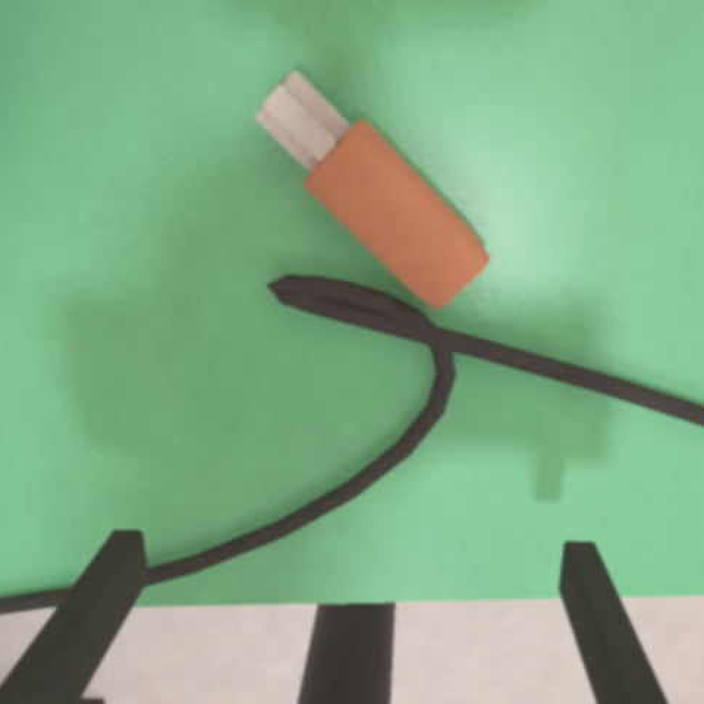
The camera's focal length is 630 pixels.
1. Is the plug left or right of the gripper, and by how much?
5 mm right
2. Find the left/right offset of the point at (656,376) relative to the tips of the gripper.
70 mm right
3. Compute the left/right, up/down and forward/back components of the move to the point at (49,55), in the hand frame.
62 mm left, 103 mm up and 25 mm forward
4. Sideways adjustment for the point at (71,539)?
80 mm left
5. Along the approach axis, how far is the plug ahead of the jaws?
12 mm
